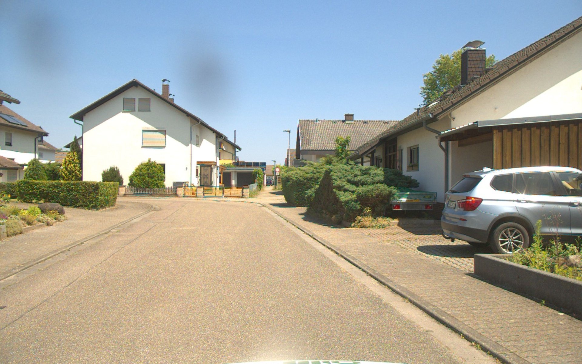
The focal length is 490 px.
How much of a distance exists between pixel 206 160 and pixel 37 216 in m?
32.0

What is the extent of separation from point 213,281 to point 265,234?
6528 millimetres

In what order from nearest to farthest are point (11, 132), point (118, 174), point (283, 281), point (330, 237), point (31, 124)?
point (283, 281)
point (330, 237)
point (118, 174)
point (11, 132)
point (31, 124)

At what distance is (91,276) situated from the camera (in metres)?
8.11

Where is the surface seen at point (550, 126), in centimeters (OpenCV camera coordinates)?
(654, -127, 1255)

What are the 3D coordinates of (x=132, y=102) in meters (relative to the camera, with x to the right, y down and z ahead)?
(-14.16, -6.35, 42.48)

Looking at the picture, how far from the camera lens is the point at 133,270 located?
8336mm

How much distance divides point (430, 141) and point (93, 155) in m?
32.9

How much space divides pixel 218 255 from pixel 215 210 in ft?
48.1

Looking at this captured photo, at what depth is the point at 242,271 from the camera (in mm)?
8270

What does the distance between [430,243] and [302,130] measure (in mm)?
36735

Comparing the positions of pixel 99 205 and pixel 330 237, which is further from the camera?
pixel 99 205

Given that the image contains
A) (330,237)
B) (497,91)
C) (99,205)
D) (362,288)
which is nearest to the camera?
(362,288)

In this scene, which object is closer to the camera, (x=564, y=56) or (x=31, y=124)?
(x=564, y=56)

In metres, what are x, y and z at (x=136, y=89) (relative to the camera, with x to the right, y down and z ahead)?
(-13.84, -7.44, 42.43)

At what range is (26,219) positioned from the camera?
1435cm

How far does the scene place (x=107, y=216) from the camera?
19.7 meters

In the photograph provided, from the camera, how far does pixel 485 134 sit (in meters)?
13.7

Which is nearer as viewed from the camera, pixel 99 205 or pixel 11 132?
pixel 99 205

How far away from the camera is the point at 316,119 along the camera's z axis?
163 feet

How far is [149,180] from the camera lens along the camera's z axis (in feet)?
130

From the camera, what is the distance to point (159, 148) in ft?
139

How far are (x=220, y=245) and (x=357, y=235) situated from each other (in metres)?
4.04
